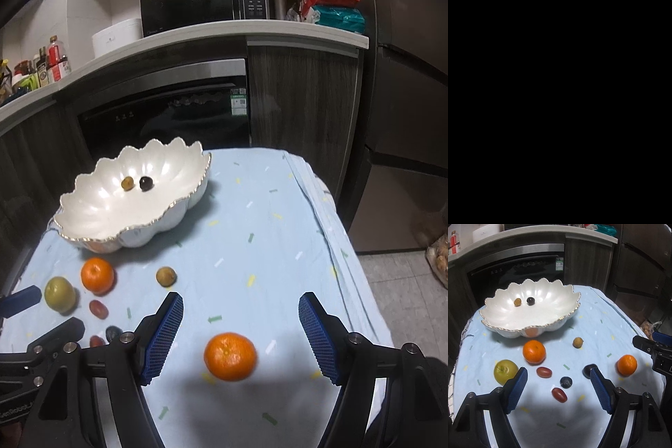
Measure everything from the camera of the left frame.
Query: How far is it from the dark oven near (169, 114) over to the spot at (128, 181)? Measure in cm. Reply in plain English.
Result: Straight-line distance, the dark oven near (169, 114) to the spot at (128, 181): 30.5cm.
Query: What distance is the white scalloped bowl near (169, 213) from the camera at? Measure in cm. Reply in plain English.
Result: The camera is separated from the white scalloped bowl near (169, 213) by 23.9cm.
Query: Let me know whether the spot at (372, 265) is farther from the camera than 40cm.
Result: Yes.
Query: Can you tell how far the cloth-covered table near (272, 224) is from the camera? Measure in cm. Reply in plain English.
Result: Along the camera's viewing axis, the cloth-covered table near (272, 224) is 28.2cm out.
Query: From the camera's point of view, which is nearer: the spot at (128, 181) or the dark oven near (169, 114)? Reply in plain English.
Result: Of the dark oven near (169, 114) and the spot at (128, 181), the one nearer the lens is the spot at (128, 181).
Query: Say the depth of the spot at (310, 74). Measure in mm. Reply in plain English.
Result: The distance from the camera to the spot at (310, 74) is 434mm.
